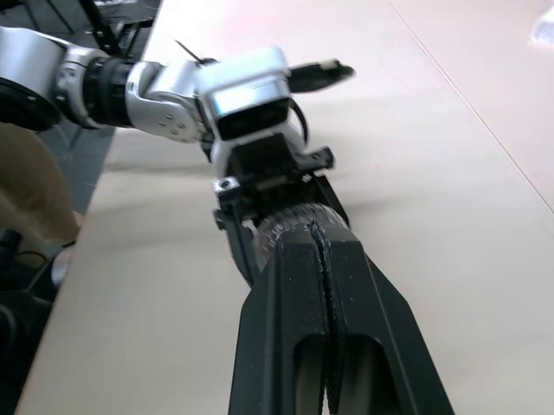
1. Can you tell me whether the spot at (x=467, y=82) or the spot at (x=287, y=286) is closer to the camera? Tell me briefly.
The spot at (x=287, y=286), by the look of it.
2. Say which is more distant from the camera: the spot at (x=260, y=72) or the spot at (x=42, y=89). Answer in a sentence.
The spot at (x=42, y=89) is farther.
3. What is the distance between the spot at (x=35, y=351) and the spot at (x=164, y=119), measured point to point? Answer in a sentence.
It's about 23.4cm.
